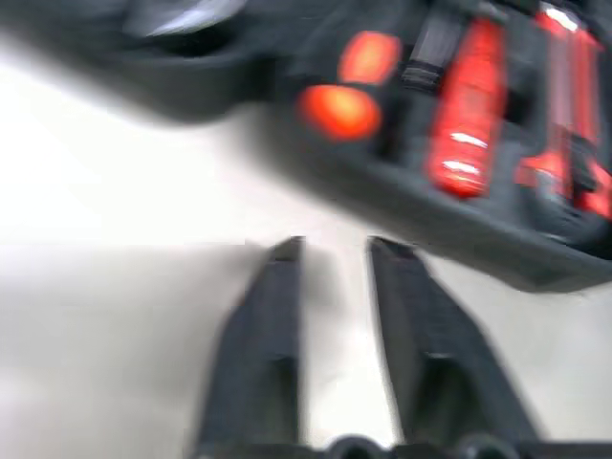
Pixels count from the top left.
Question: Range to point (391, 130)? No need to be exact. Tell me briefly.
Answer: About 131 millimeters from the camera.

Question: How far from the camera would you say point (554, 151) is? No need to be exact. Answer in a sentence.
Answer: The depth is 131 millimeters.

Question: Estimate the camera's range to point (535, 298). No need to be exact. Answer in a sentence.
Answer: I'd say 139 millimeters.

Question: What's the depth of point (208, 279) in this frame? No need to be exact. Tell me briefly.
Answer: Around 107 millimeters.

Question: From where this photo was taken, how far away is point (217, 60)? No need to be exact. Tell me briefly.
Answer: Close to 120 millimeters.

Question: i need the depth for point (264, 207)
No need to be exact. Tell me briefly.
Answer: Maybe 121 millimeters.

